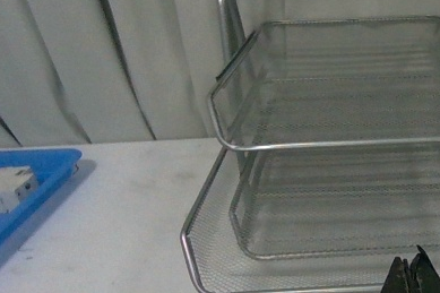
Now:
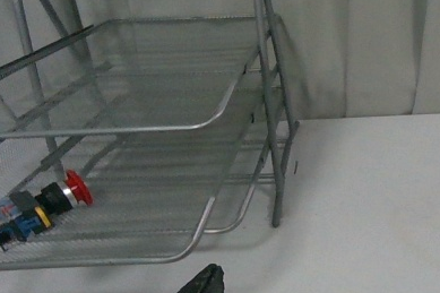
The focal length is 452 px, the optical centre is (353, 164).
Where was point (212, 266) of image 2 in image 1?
on the gripper
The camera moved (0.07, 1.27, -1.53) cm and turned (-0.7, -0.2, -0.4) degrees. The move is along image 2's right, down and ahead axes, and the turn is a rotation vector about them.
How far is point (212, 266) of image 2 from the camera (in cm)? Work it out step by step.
In image 1: it moves with the camera, so can't triangulate
Depth ≈ 9.8 cm
